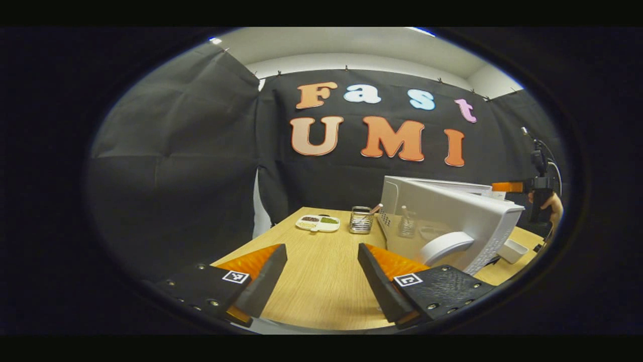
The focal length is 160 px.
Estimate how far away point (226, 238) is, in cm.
80.0
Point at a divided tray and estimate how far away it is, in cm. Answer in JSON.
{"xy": [318, 222], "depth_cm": 62.7}
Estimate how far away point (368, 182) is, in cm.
86.7
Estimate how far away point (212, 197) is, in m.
0.714
